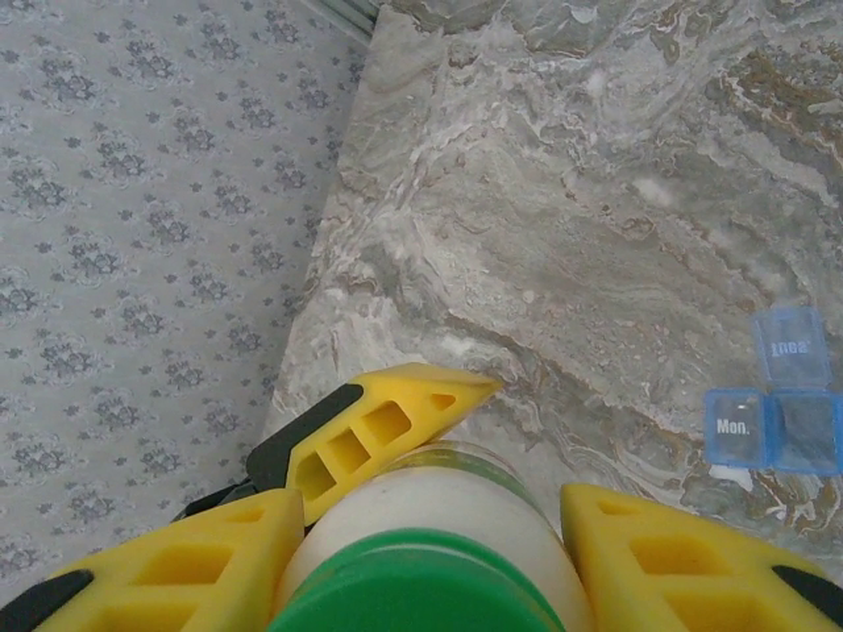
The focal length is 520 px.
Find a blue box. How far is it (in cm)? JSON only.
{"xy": [788, 332], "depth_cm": 24.3}
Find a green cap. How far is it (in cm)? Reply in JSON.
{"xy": [405, 579], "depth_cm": 5.8}
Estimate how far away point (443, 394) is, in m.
0.14
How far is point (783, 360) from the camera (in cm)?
24.6
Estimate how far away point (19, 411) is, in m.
0.55
